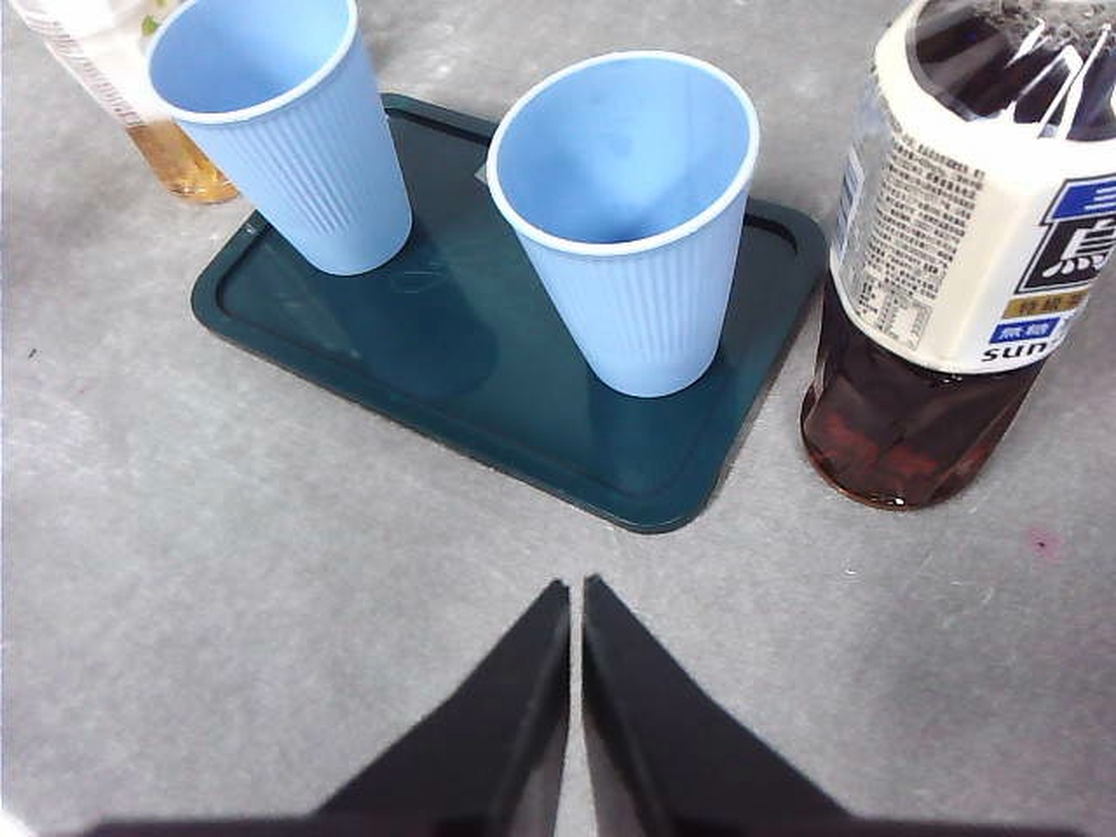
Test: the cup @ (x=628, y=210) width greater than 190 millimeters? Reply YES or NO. NO
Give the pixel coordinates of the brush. No brush in view, so I can't say.
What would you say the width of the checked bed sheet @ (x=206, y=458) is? There isn't a checked bed sheet in this view.
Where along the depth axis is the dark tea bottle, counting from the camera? Around 162 millimeters.
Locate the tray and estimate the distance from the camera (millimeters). (x=316, y=306), 364 millimeters
